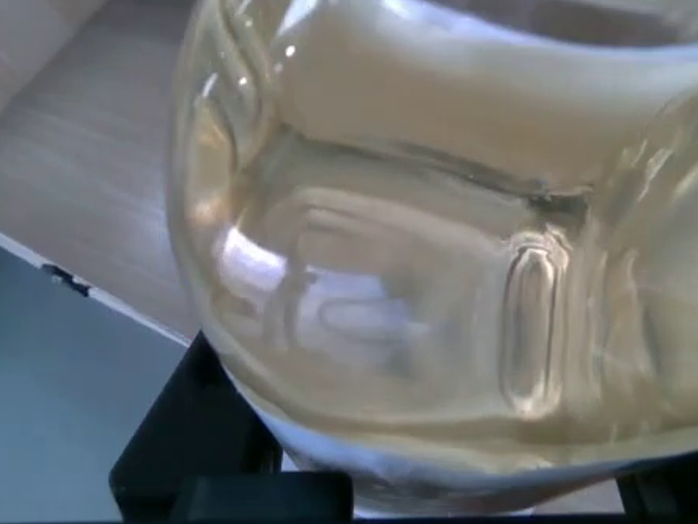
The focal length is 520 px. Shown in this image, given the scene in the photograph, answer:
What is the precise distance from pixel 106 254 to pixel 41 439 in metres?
0.981

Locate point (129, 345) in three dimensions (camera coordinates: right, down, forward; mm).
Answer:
(-527, 201, 1281)

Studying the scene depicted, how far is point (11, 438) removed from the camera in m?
1.233

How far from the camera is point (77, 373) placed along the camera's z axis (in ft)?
4.192

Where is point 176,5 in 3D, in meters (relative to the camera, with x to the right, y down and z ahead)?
(-0.208, -0.313, 0.631)

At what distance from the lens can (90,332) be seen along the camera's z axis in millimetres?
1330

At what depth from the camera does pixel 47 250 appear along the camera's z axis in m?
0.481

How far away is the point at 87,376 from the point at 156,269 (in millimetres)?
988

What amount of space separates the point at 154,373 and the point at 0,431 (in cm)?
38.6

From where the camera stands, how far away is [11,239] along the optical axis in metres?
0.501

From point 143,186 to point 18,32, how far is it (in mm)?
281

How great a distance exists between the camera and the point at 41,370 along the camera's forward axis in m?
1.309

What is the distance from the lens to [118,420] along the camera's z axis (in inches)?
46.72

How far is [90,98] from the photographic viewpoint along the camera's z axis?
57.7 cm

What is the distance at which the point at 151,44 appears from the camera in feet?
1.965

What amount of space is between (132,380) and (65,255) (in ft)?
2.773

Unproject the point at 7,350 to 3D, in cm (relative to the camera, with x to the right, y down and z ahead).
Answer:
(-86.9, 22.4, 136.6)

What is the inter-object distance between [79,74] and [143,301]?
338mm
